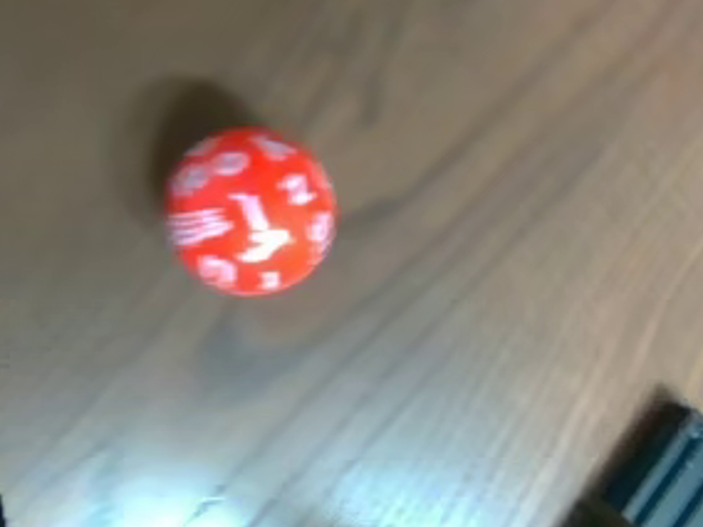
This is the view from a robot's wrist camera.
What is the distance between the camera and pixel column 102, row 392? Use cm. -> 32.4cm
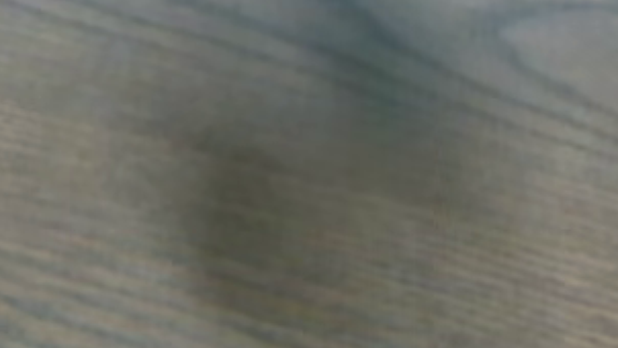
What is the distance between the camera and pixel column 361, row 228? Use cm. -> 31.3cm
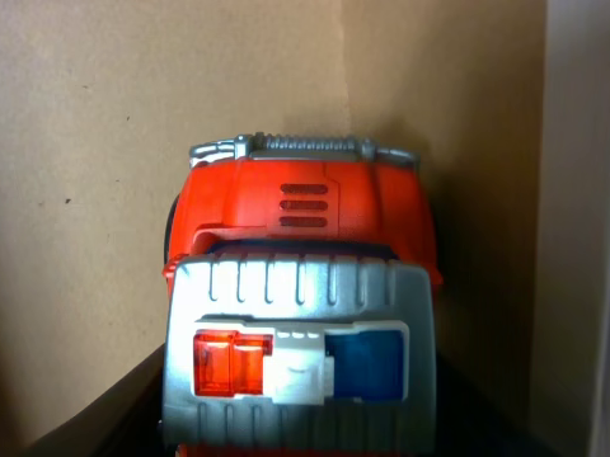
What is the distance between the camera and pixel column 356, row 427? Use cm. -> 6.4cm
